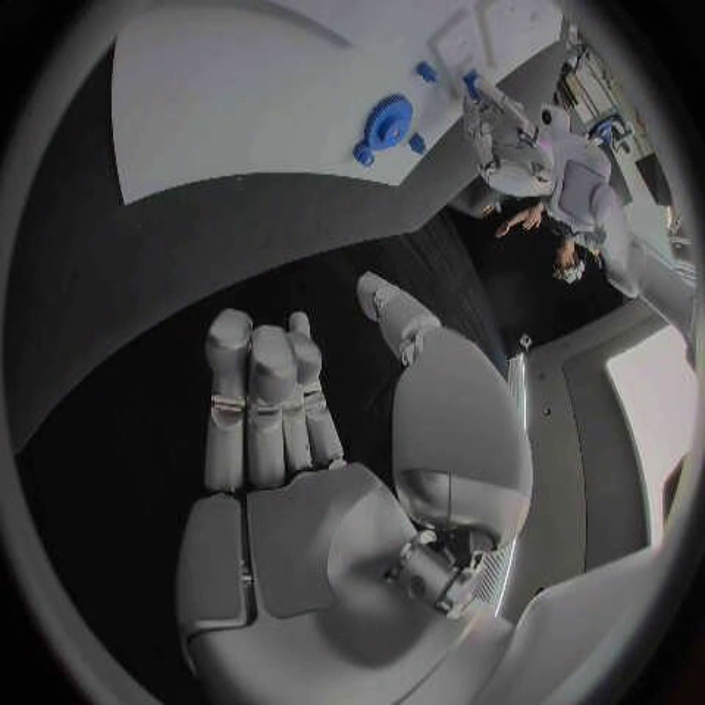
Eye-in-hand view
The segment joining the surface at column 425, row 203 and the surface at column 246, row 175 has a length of 530 millimetres.
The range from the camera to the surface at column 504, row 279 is 2242 millimetres.
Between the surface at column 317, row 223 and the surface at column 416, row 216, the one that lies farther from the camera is the surface at column 416, row 216.
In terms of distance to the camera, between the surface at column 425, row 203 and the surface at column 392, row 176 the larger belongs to the surface at column 425, row 203.
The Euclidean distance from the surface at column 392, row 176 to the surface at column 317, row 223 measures 145 millimetres.
